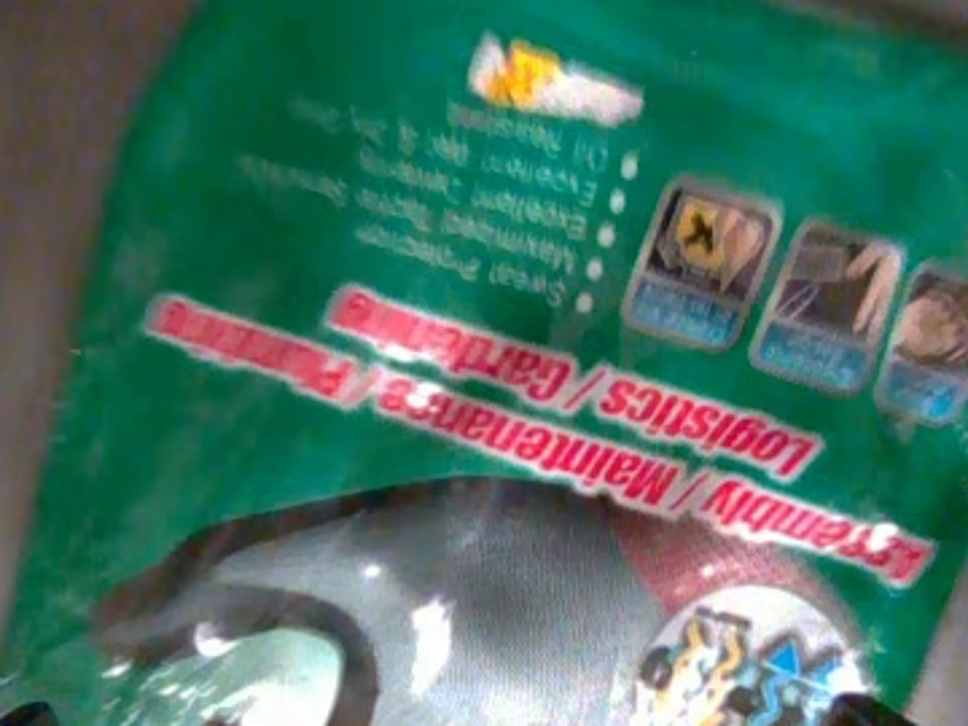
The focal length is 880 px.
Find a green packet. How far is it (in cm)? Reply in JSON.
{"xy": [603, 254], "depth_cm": 11.5}
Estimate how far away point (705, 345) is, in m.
0.116
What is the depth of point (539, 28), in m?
0.113
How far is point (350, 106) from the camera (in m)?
0.117
